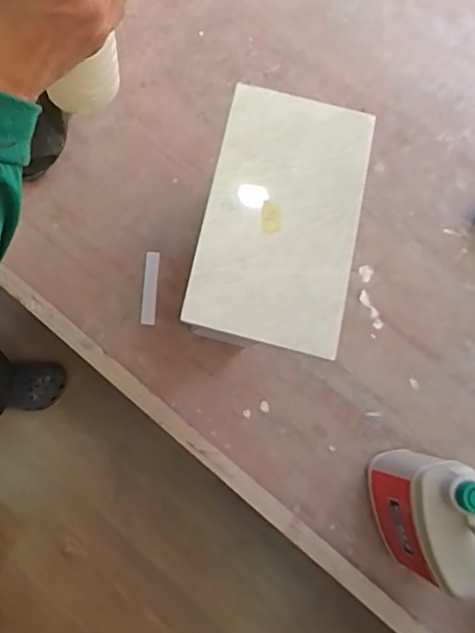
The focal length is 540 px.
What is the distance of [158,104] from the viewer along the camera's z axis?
105.2cm

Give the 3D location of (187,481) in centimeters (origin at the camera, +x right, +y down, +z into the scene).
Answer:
(-13.1, 36.0, 129.6)

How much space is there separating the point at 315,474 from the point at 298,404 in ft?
0.379

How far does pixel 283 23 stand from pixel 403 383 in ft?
2.475

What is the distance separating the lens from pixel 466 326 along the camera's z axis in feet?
3.739

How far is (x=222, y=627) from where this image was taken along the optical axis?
127.3 centimetres

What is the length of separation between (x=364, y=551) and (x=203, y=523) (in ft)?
1.390

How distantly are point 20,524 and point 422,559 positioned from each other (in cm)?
82.3

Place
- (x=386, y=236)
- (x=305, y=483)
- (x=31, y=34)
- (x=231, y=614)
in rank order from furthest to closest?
(x=231, y=614)
(x=386, y=236)
(x=305, y=483)
(x=31, y=34)

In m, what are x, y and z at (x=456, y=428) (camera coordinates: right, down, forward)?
(0.366, 0.181, 1.090)

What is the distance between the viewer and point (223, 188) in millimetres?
714

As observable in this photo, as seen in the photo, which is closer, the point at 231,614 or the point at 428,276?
the point at 428,276

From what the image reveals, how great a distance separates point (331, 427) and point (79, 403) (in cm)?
59.9

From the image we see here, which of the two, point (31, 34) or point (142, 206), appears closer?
point (31, 34)

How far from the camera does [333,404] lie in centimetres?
105.0

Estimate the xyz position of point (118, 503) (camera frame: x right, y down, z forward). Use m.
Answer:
(-0.286, 0.414, 1.287)

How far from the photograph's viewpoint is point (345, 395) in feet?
3.482

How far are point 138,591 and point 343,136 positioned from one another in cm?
103.8

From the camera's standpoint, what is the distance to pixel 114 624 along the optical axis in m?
1.241

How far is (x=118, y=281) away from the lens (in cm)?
99.3

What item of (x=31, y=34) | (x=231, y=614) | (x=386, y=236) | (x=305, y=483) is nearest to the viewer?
(x=31, y=34)

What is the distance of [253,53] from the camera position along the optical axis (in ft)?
3.567

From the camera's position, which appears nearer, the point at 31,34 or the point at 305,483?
the point at 31,34
